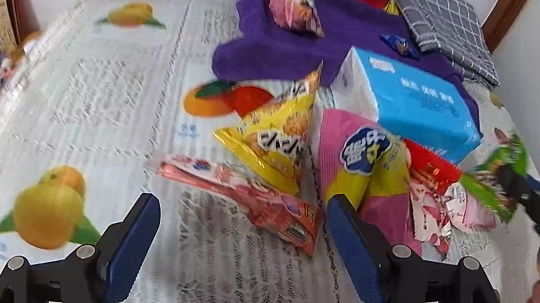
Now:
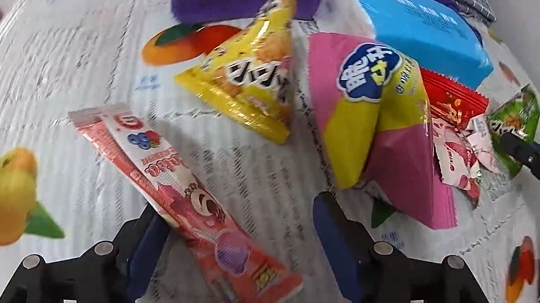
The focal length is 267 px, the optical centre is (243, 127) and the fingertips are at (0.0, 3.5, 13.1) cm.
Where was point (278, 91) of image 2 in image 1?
[295, 158]
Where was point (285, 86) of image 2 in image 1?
[301, 154]
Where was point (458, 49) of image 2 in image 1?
[448, 127]
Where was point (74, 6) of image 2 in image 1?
[120, 39]
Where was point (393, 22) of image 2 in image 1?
[395, 106]
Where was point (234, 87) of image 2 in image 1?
[262, 150]
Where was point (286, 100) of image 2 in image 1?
[300, 164]
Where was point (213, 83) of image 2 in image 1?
[245, 143]
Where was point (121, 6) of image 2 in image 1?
[164, 49]
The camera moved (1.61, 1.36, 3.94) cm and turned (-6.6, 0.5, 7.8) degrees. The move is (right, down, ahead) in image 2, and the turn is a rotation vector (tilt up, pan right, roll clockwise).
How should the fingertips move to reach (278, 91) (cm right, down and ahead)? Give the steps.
Same point in image 1: (295, 158)
Lens distortion: small
Without the rotation = (295, 158) rotated by (6.6, -0.5, -7.8) degrees = (294, 120)
Parallax in y = 120 − 91 = 29 px
Pixels from centre = 120 − 127 = -7 px
Depth = (focal length × move down − pixels from centre × move ahead) / parallax = (267 × 1.36 − (-7) × 3.94) / 29 = (363.12 − (-27.58)) / 29 = 390.7 / 29 = 13.5 cm
Right of the camera = (x − centre x) × depth / focal length = (278 − 243) × 13.5 / 267 = 1.8 cm
Down from the camera = (y − centre y) × depth / focal length = (91 − 127) × 13.5 / 267 = -1.8 cm
From the fingertips = (right, down, depth) − fingertips = (1.8, -1.8, 13.5) − (0.0, 3.5, 13.1) = (1.8, -5.3, 0.4) cm
Between the fingers? no
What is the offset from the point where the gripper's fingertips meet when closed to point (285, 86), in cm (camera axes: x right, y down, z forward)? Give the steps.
Same point in image 1: (301, 154)
Lens distortion: small
Without the rotation = (301, 154) rotated by (6.6, -0.5, -7.8) degrees = (299, 115)
Parallax in y = 115 − 86 = 29 px
Pixels from centre = 115 − 127 = -12 px
Depth = (focal length × move down − pixels from centre × move ahead) / parallax = (267 × 1.36 − (-12) × 3.94) / 29 = (363.12 − (-47.28)) / 29 = 410.4 / 29 = 14.2 cm
Right of the camera = (x − centre x) × depth / focal length = (285 − 243) × 14.2 / 267 = 2.2 cm
Down from the camera = (y − centre y) × depth / focal length = (86 − 127) × 14.2 / 267 = -2.2 cm
From the fingertips = (right, down, depth) − fingertips = (2.2, -2.2, 14.2) − (0.0, 3.5, 13.1) = (2.2, -5.7, 1.1) cm
Between the fingers? no
